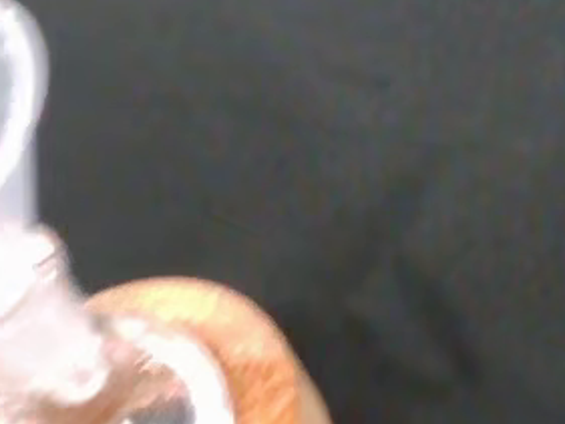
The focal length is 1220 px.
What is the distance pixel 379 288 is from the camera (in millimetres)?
310

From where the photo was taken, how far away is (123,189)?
356 mm

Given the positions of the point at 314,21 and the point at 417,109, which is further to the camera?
the point at 314,21

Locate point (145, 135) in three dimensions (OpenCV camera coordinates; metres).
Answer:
(-0.040, -0.023, 0.366)

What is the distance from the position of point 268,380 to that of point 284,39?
13.8cm

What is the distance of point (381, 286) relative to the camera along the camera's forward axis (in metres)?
0.31

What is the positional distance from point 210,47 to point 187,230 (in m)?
0.07

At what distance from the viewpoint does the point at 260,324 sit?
274 mm

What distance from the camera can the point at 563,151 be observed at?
0.32m

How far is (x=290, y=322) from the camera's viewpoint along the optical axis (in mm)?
312

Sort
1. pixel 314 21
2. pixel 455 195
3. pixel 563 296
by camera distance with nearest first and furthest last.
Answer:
1. pixel 563 296
2. pixel 455 195
3. pixel 314 21

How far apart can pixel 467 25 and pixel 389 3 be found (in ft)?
0.09

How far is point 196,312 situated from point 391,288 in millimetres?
55

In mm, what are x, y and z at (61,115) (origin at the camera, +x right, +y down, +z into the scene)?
(-67, -30, 382)

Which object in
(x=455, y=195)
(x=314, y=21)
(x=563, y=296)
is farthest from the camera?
(x=314, y=21)

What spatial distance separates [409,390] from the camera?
29.0 cm

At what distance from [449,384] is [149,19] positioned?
0.558 feet

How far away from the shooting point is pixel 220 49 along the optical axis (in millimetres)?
378

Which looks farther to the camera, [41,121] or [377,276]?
[41,121]

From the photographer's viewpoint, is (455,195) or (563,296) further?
(455,195)

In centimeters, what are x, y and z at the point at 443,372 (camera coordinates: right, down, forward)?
(3.8, 3.8, 29.0)

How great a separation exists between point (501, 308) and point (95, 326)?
99 mm

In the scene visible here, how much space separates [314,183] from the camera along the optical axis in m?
0.34
